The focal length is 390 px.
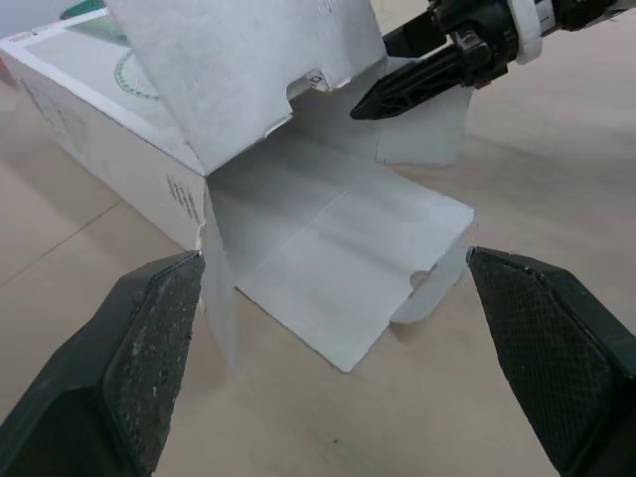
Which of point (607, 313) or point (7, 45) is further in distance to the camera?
point (7, 45)

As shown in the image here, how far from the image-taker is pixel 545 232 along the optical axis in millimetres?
242

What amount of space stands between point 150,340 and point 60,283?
0.712 feet

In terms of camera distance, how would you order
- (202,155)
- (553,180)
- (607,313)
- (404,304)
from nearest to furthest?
(607,313)
(202,155)
(404,304)
(553,180)

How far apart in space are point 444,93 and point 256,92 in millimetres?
137

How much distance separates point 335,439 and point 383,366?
0.136ft

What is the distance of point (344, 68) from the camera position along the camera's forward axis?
0.199 meters

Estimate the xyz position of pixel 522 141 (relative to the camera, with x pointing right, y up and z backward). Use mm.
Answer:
(159, 75, -305)

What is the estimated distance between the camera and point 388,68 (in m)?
0.249

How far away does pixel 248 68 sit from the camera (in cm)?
17.1

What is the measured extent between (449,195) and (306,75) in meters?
0.135

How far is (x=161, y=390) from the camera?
7.0cm

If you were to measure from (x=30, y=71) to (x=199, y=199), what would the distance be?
18.6 centimetres

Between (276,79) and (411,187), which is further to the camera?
(411,187)

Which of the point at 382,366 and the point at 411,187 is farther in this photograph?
the point at 411,187

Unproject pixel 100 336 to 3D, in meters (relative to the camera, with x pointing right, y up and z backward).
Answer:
(-0.034, -0.016, -0.060)

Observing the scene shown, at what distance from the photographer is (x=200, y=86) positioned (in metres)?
0.159

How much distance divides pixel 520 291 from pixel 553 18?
196 millimetres

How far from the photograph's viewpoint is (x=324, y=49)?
19.3cm

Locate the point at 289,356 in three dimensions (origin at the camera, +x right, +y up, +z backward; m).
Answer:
(-0.015, -0.061, -0.197)

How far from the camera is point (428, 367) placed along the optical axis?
0.616ft

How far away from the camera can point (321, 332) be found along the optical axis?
0.205m

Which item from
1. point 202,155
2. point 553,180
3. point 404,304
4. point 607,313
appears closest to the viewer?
point 607,313
